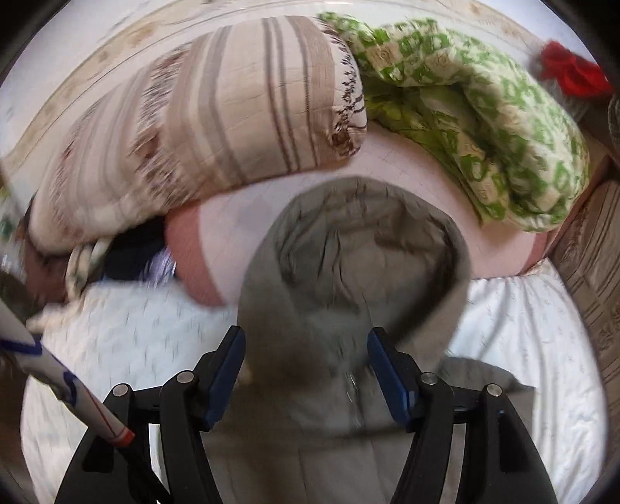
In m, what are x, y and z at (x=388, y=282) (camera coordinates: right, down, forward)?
(0.106, 0.019, 0.296)

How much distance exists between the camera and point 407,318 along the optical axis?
0.27 metres

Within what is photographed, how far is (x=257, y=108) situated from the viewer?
211mm

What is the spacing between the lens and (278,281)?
213mm

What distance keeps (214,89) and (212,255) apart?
236 millimetres

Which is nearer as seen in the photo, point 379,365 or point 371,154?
point 379,365

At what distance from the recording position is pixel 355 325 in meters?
0.30

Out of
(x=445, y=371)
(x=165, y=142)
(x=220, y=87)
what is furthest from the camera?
(x=445, y=371)

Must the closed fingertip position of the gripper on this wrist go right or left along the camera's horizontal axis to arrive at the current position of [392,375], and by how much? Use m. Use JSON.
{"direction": "right", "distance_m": 0.031}

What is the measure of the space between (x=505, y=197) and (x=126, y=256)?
0.69m

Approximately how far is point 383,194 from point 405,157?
0.443ft

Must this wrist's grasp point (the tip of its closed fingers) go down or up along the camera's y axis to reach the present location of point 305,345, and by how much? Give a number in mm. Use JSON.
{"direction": "down", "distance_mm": 42}

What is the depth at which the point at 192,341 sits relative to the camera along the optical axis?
340 millimetres

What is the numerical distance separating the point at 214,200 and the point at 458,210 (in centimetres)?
36.7

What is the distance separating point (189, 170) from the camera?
10.31 inches

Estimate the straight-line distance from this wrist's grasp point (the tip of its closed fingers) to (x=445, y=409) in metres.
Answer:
0.09

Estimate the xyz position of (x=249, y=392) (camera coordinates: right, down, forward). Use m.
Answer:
(-0.072, 0.157, 0.266)

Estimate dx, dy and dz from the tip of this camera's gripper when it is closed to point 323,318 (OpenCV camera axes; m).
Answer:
(0.022, 0.029, 0.176)

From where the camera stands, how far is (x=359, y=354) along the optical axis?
276mm

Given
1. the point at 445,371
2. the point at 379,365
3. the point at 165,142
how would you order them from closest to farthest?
the point at 379,365 < the point at 165,142 < the point at 445,371

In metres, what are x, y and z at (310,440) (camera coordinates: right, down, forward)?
(0.005, 0.195, 0.219)

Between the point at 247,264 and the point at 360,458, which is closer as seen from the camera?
the point at 360,458

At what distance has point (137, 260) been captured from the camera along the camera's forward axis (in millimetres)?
413

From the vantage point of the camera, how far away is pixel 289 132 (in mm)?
240

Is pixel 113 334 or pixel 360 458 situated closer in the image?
pixel 360 458

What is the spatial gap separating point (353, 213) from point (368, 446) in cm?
26.6

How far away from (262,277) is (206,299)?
228 mm
